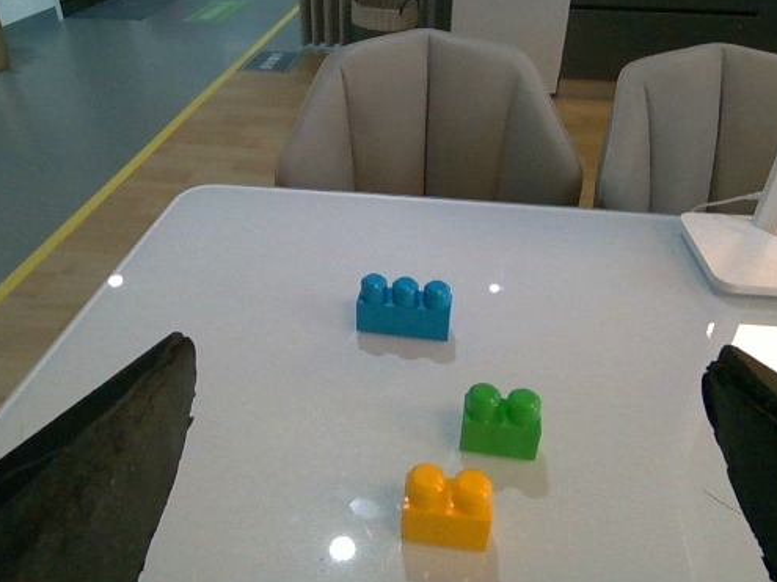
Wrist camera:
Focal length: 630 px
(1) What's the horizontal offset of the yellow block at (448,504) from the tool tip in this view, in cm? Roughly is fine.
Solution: 3 right
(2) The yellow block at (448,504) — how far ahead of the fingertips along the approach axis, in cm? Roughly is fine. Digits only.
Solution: 20
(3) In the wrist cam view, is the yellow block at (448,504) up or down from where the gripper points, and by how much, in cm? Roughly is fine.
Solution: 31 down
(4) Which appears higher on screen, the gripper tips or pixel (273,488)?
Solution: the gripper tips
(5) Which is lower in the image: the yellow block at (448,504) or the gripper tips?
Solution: the yellow block at (448,504)
